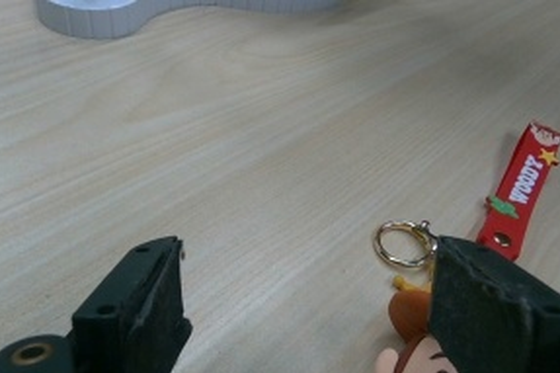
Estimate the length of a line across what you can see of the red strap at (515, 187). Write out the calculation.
Real size ≈ 1.7 cm
Opposite edges: (501, 181), (537, 196)
Size in the image = √((537 - 501)² + (196 - 181)²) = 39 px
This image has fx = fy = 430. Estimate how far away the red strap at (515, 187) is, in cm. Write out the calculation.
Depth = focal length · real size / size in the image = 430 · 1.7 / 39 = 18.7 cm
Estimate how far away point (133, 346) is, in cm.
6.8
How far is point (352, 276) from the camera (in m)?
0.15
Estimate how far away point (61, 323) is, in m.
0.12
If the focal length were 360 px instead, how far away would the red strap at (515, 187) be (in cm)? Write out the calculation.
Depth = focal length · real size / size in the image = 360 · 1.7 / 39 = 15.7 cm
